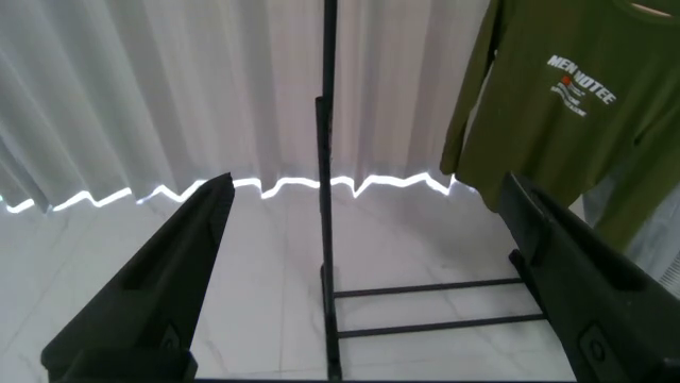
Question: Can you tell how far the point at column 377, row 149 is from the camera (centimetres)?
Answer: Its depth is about 153.2 cm.

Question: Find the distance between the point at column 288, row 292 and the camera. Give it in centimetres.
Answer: About 117.7 cm.

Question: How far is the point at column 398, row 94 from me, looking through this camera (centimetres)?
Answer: I'd estimate 136.1 cm.

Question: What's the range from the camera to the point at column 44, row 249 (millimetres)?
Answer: That's 1288 mm.

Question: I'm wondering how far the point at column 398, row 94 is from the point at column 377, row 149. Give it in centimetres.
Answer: It's about 27.0 cm.

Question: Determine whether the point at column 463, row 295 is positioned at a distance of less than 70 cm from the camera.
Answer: No

